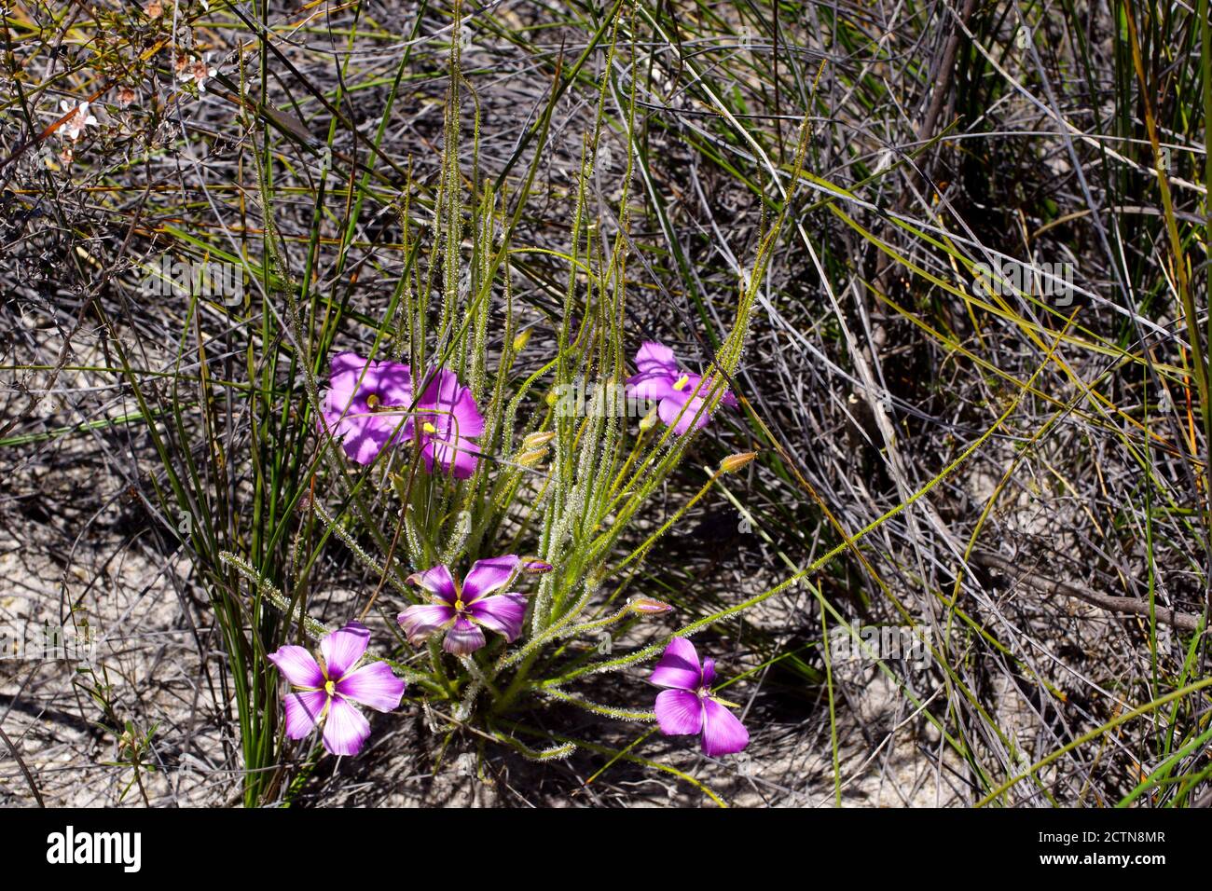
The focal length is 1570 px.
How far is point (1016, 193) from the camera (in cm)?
67.9
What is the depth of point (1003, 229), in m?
0.678
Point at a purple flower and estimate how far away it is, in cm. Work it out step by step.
Pixel: (336, 689)
Opposite edges: (328, 634), (344, 754)
Apparent size = sqrt((344 - 328)**2 + (754 - 634)**2) = 121 px
True size ~ 3.7 cm
Depth = focal length * true size / apparent size = 1570 * 3.7 / 121 = 48.0 cm
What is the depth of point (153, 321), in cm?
63.0
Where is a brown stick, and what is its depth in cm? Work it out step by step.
Pixel: (1085, 594)
Opposite edges: (969, 557), (1199, 625)
Apparent size = sqrt((1199 - 969)**2 + (625 - 557)**2) = 240 px
True size ~ 8.4 cm
Depth = focal length * true size / apparent size = 1570 * 8.4 / 240 = 55.0 cm
